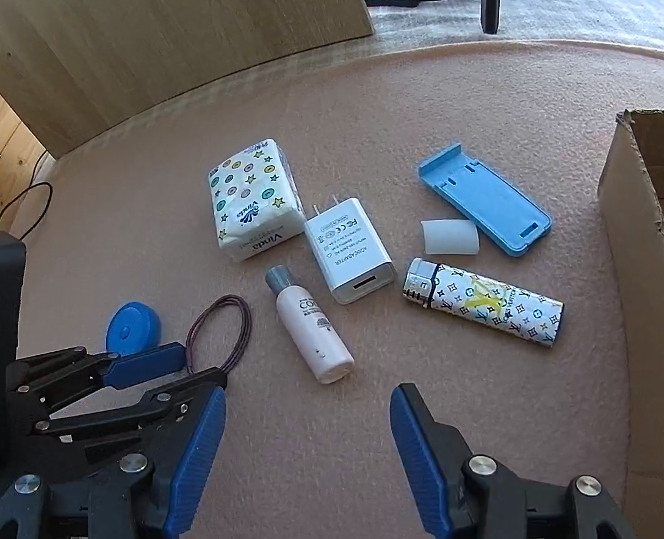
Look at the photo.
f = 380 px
3D dist point (142, 505) to point (464, 233): 179 mm.
point (406, 128) distance from viewpoint: 244 mm.
viewer distance to point (142, 505): 59 mm.
closest to lens, point (443, 2) or point (464, 233): Point (464, 233).
